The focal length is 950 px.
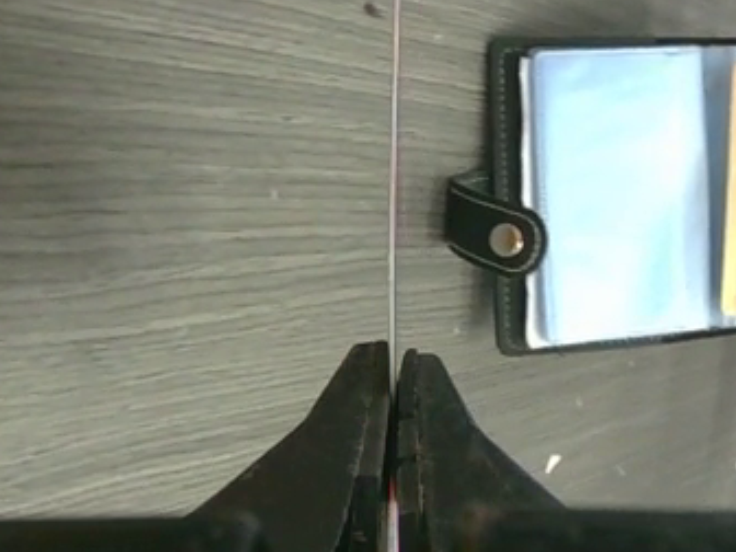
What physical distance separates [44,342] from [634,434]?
306mm

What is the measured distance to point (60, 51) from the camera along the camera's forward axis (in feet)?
0.643

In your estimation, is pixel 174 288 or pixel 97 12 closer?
pixel 97 12

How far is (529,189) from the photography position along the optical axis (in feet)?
1.001

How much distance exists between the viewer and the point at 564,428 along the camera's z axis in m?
0.384

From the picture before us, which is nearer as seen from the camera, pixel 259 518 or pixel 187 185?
pixel 259 518

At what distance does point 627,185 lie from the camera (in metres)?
0.312

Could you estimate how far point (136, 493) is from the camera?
0.231m

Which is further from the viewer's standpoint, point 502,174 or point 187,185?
point 502,174

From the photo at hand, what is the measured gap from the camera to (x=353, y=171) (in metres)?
0.267

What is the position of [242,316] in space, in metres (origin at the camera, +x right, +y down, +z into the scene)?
(-0.032, 0.010, 0.246)

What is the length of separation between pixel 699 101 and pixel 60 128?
0.212m

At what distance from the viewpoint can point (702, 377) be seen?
1.594 ft

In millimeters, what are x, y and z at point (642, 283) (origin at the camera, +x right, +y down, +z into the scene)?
(93, 2, 317)

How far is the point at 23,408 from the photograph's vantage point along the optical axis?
8.07 inches

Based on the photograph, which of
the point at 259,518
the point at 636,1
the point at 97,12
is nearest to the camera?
the point at 259,518

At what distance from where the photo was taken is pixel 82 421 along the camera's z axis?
8.52 inches

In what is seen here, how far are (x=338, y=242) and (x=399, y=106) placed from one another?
0.045m

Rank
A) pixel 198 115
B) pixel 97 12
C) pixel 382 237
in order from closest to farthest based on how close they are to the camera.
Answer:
1. pixel 97 12
2. pixel 198 115
3. pixel 382 237

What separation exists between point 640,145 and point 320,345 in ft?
0.422

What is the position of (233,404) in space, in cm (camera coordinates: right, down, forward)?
(-3.5, 3.3, 24.9)

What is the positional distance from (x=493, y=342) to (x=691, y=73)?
11.4 centimetres

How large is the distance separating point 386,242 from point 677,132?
0.110 meters
